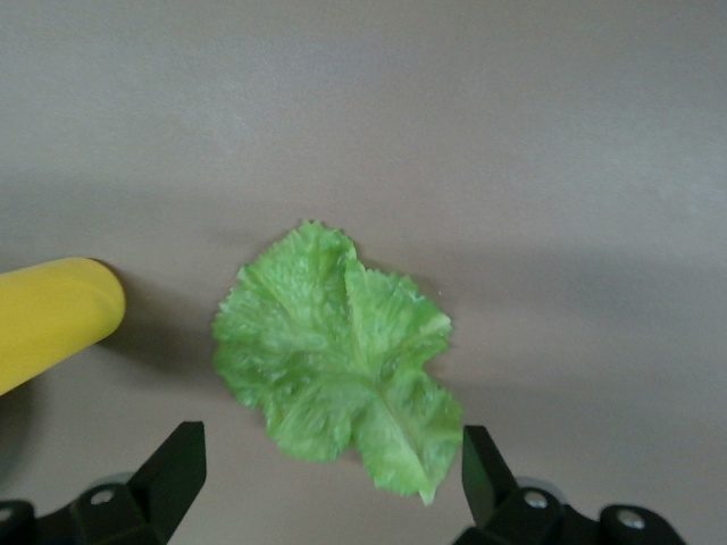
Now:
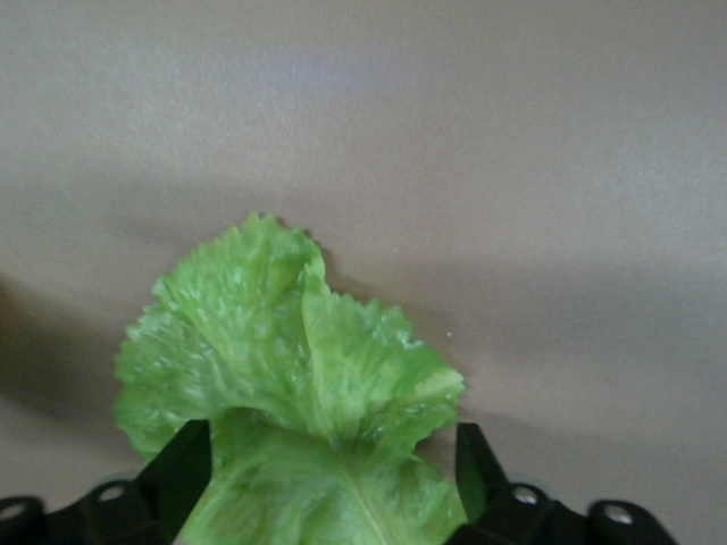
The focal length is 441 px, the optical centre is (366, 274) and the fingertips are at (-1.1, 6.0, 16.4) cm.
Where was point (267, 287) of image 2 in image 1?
[319, 269]
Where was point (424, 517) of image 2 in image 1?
[430, 414]
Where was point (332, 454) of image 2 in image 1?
[367, 377]
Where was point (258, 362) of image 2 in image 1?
[316, 319]
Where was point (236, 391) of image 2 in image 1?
[300, 340]
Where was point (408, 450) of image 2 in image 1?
[418, 369]
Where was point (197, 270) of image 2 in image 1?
[275, 260]
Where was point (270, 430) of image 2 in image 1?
[324, 364]
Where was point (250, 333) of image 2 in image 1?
[311, 299]
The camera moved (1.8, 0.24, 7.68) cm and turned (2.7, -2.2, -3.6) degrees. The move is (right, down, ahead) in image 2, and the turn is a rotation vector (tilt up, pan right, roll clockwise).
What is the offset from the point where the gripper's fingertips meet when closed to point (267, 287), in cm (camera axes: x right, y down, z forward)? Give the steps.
In image 1: (319, 269)
Lens distortion: small
Without the rotation = (319, 269) rotated by (-2.7, 2.2, 3.6) degrees = (336, 287)
Parallax in x = 336 - 267 = 69 px
Pixels from centre = 336 - 366 = -30 px
Depth = (focal length × move right - pixels from centre × move ahead) / parallax = (441 × 1.8 - (-30) × 7.68) / 69 = (793.8 - (-230.4)) / 69 = 1024.2 / 69 = 14.8 cm
Right of the camera = (x - centre x) × depth / focal length = (267 - 366) × 14.8 / 441 = -3.3 cm
Down from the camera = (y - centre y) × depth / focal length = (287 - 274) × 14.8 / 441 = 0.4 cm
Offset = (right, down, depth) - fingertips = (-3.3, 0.4, 14.8) - (-1.1, 6.0, 16.4) = (-2.2, -5.6, -1.6) cm
Between the fingers? no
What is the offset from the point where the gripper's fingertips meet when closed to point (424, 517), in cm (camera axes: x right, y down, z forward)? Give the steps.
In image 1: (430, 414)
Lens distortion: small
Without the rotation = (430, 414) rotated by (-2.7, 2.2, 3.6) degrees = (439, 443)
Parallax in y = 443 - 517 = -74 px
Pixels from centre = 443 - 274 = 169 px
Depth = (focal length × move down - pixels from centre × move ahead) / parallax = (441 × 0.24 - 169 × 7.68) / (-74) = (105.84 - 1297.92) / (-74) = -1192.08 / (-74) = 16.1 cm
Right of the camera = (x - centre x) × depth / focal length = (424 - 366) × 16.1 / 441 = 2.1 cm
Down from the camera = (y - centre y) × depth / focal length = (517 - 274) × 16.1 / 441 = 8.9 cm
Offset = (right, down, depth) - fingertips = (2.1, 8.9, 16.1) - (-1.1, 6.0, 16.4) = (3.2, 2.9, -0.3) cm
Between the fingers? no
